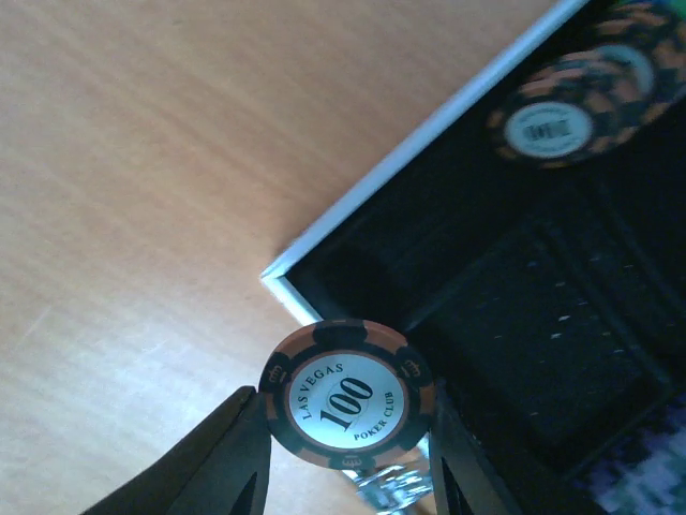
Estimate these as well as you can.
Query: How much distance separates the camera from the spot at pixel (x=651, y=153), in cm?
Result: About 16.9 cm
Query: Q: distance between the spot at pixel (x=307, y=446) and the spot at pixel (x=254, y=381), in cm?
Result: About 8.7 cm
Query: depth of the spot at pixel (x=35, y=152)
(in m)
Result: About 0.157 m
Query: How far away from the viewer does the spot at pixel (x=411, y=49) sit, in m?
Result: About 0.163 m
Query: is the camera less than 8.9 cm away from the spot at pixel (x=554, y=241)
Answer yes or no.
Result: No
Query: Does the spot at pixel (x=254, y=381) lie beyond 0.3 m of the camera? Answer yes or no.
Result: No
